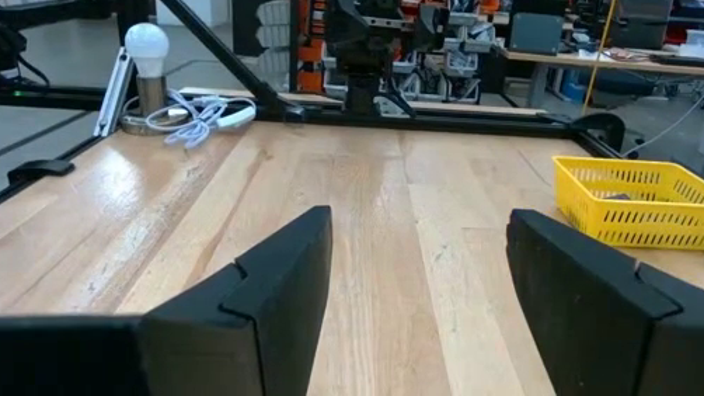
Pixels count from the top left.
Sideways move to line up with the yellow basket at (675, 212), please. Right by 10.8 inches
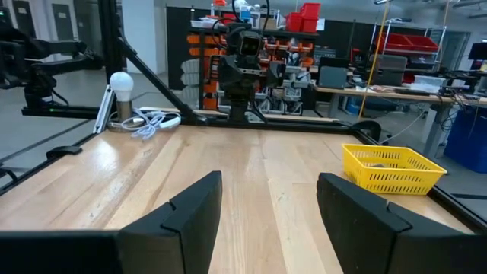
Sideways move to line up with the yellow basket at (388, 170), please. Right by 9.4 inches
